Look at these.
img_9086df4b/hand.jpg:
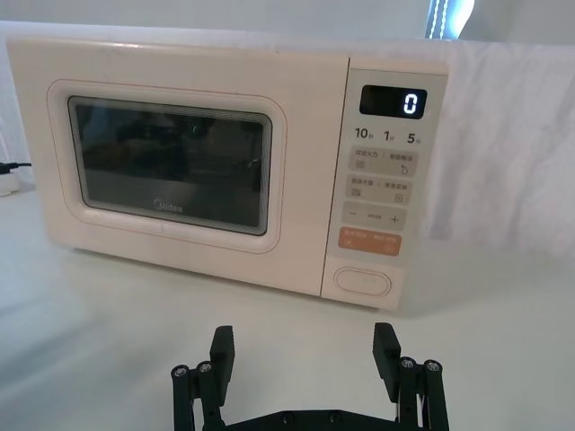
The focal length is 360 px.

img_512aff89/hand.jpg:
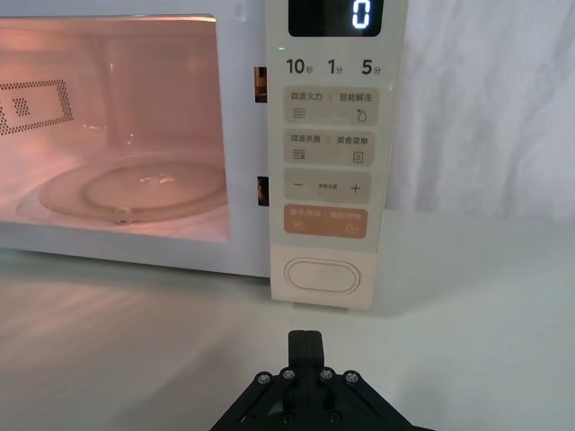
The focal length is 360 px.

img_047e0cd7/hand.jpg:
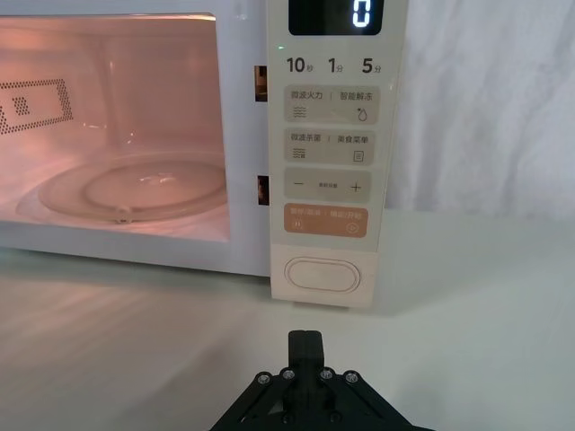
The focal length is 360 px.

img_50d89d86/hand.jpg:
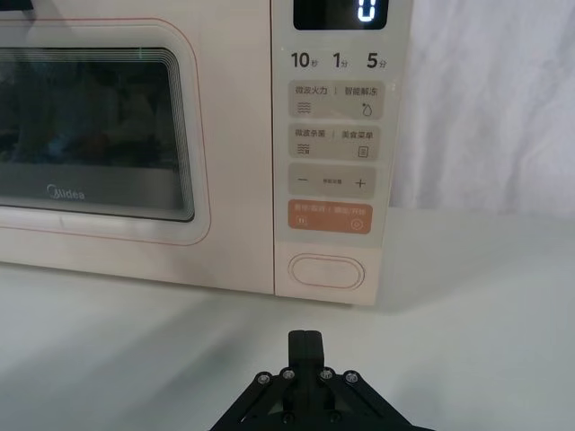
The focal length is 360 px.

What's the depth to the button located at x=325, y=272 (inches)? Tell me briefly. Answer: Estimated at 10.6 in.
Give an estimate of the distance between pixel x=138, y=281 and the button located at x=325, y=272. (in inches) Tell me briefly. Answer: ~6.9 in
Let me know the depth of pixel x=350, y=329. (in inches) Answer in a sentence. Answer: The camera is 10.7 in from pixel x=350, y=329.
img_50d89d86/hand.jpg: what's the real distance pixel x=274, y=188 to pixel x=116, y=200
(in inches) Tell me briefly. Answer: roughly 5.3 in
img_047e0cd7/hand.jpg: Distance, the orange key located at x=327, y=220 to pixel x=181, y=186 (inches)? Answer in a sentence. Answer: They're about 9.0 in apart.
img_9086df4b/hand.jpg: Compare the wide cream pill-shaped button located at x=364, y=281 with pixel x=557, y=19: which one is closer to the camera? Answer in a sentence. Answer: It looks like the wide cream pill-shaped button located at x=364, y=281 is nearer.
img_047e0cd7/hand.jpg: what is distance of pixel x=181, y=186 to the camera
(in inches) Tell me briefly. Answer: Estimated at 16.3 in.
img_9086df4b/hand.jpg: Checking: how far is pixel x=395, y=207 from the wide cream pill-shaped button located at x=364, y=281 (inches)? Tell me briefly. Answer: Around 3.3 in.
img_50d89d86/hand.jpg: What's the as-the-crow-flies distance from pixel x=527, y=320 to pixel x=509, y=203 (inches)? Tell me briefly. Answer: Around 12.1 in, point to point.
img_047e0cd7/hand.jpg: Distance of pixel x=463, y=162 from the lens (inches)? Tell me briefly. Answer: Roughly 20.5 in from the viewpoint.
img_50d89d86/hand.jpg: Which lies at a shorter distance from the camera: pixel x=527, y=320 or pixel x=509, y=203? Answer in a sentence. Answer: The closer one is pixel x=527, y=320.
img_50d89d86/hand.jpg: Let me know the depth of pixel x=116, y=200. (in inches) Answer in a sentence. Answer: It's roughly 11.2 in from the lens.
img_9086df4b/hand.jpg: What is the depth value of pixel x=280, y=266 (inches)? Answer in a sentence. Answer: Its depth is about 14.8 in.
